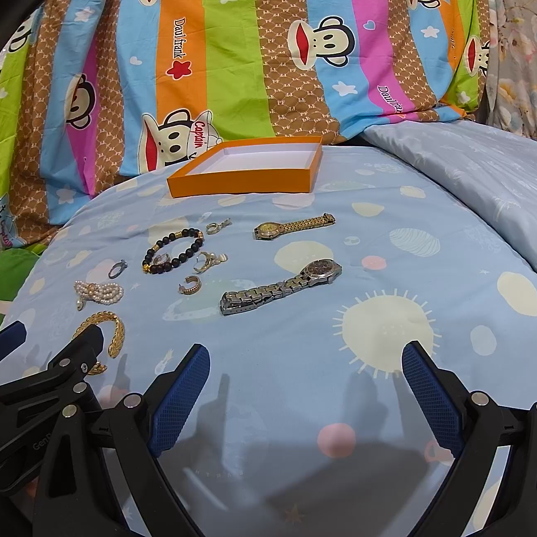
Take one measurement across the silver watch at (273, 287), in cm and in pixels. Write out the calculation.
True size ~ 9.4 cm
Endpoints: (219, 306), (340, 266)
Size in the image = sqrt((340 - 219)**2 + (306 - 266)**2) = 127 px
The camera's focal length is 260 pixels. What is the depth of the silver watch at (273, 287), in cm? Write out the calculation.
Distance from the camera = focal length * true size / size in the image = 260 * 9.4 / 127 = 19.2 cm
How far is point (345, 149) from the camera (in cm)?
46.6
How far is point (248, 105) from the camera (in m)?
0.496
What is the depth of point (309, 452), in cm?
10.6
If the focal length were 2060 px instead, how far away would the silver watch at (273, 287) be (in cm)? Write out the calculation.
Distance from the camera = focal length * true size / size in the image = 2060 * 9.4 / 127 = 152.5 cm
